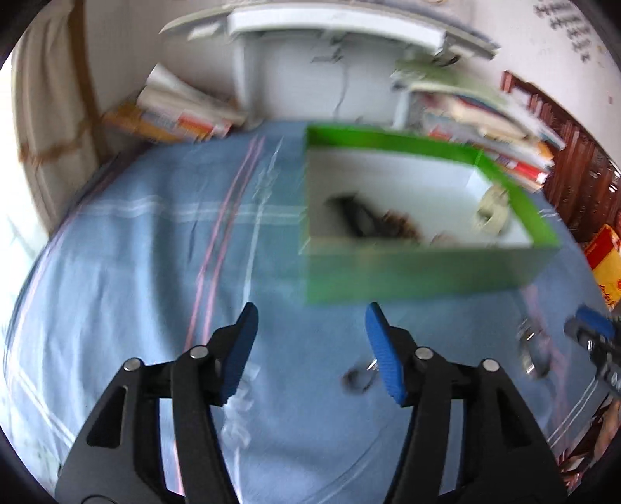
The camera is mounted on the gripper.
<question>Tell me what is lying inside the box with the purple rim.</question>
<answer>The rim is green; dark and beige objects are inside.</answer>
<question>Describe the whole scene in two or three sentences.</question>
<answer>A gripper with black and blue fingers is held over a table covered with a blue striped cloth. An open box with a green rim sits on the table with a few items inside, and small ring-shaped objects lie on the cloth. Stacks of papers and books stand at the back near a white wall, with a curtain on the left and carved reddish-brown wood on the right.</answer>
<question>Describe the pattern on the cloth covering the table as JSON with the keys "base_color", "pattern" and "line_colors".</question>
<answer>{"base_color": "blue", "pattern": "stripes", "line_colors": ["white", "pink"]}</answer>
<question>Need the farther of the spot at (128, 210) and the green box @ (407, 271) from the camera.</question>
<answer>The spot at (128, 210) is farther.</answer>
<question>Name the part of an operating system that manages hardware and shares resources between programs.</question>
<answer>The kernel</answer>
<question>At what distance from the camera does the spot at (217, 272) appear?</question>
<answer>About 21.2cm.</answer>
